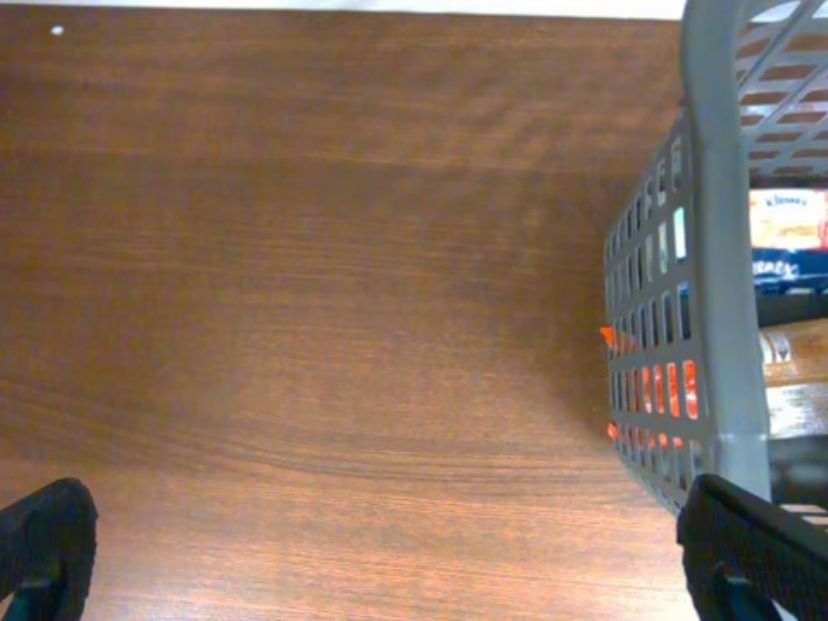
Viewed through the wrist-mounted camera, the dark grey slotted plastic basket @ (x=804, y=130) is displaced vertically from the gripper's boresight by 2.3 centimetres up.
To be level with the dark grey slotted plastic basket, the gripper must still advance 28.0 centimetres.
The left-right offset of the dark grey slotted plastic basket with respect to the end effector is 24.0 centimetres right.
